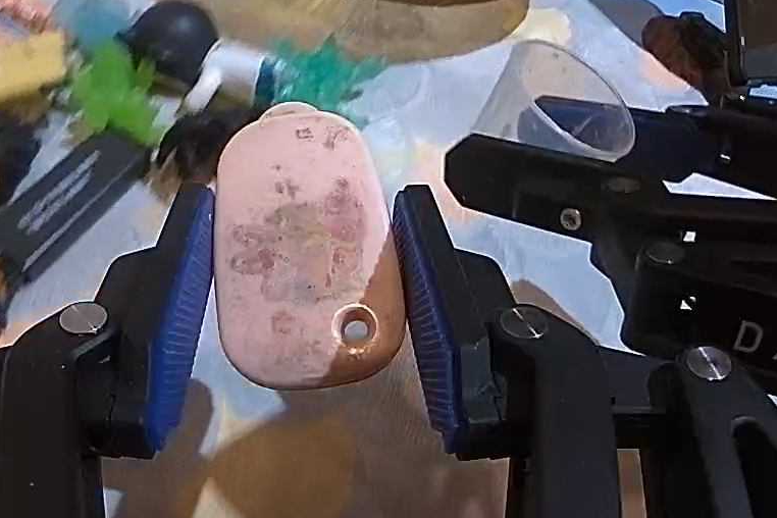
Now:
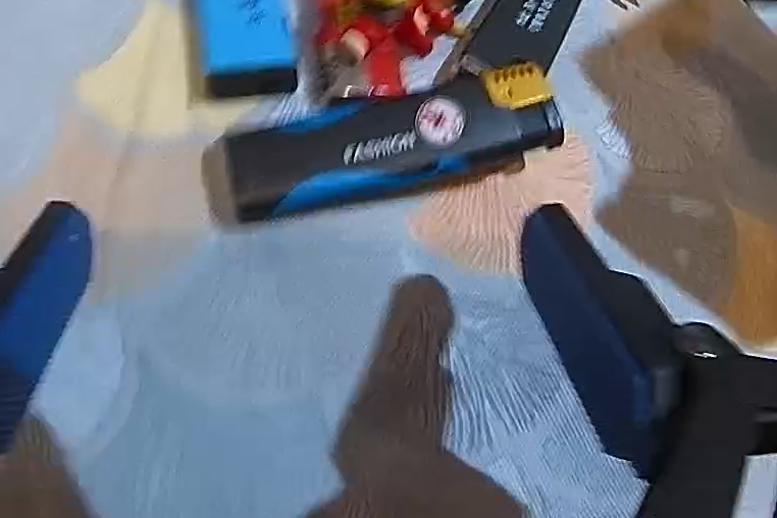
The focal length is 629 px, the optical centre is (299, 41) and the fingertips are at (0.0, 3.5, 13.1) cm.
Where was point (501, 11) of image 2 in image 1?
[13, 211]
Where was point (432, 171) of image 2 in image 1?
out of view
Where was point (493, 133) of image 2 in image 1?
out of view
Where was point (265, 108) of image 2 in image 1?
out of view
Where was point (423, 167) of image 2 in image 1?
out of view
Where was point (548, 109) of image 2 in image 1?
out of view
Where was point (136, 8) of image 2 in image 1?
out of view
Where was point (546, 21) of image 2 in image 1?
[46, 222]
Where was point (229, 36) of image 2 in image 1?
out of view
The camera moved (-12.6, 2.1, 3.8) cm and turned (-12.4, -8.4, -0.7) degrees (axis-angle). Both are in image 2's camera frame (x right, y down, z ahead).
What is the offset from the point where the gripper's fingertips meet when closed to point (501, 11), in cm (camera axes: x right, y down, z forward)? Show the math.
Same point in image 1: (13, 211)
Lens distortion: too large to triangulate
Estimated depth ≈ 17.2 cm
Right of the camera ≈ 5.7 cm
Down from the camera ≈ -0.9 cm
From the fingertips = (right, down, depth) - fingertips = (5.7, -0.9, 17.2) - (0.0, 3.5, 13.1) = (5.7, -4.4, 4.1) cm
Between the fingers? no
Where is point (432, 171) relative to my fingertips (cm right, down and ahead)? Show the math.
Same point in image 1: out of view, so can't triangulate
Estimated depth ≈ 13.9 cm
Right of the camera = (x - centre x) · depth / focal length = (432 - 299) · 13.9 / 629 = 2.9 cm
Down from the camera = (y - centre y) · depth / focal length = (171 - 41) · 13.9 / 629 = 2.9 cm
From the fingertips = (right, down, depth) - fingertips = (2.9, 2.9, 13.9) - (0.0, 3.5, 13.1) = (2.9, -0.6, 0.8) cm
Between the fingers? maybe
